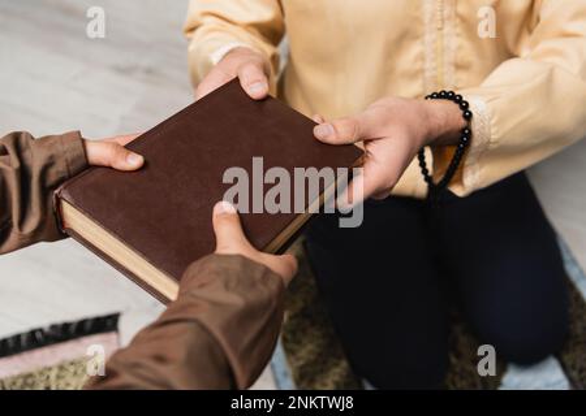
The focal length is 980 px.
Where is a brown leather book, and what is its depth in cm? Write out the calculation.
Position in the image: (192, 187)
Edge pixels: (77, 239), (353, 146)
Span in the image = sqrt((353 - 77)**2 + (239 - 146)**2) = 291 px
Actual span ~ 23.7 cm
Distance from the camera = focal length * actual span / span in the image = 980 * 23.7 / 291 = 79.8 cm
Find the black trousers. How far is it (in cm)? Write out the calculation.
Position in the image: (436, 272)
Edge pixels: (322, 293), (561, 267)
Span in the image = sqrt((561 - 322)**2 + (293 - 267)**2) = 240 px
Actual span ~ 27.6 cm
Distance from the camera = focal length * actual span / span in the image = 980 * 27.6 / 240 = 112.7 cm
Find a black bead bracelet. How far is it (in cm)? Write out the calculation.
Position in the image: (459, 148)
Edge pixels: (435, 196), (459, 94)
Span in the image = sqrt((459 - 435)**2 + (196 - 94)**2) = 105 px
Actual span ~ 10.2 cm
Distance from the camera = focal length * actual span / span in the image = 980 * 10.2 / 105 = 95.2 cm
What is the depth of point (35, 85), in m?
1.44
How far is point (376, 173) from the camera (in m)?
0.87
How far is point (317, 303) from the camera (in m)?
1.20
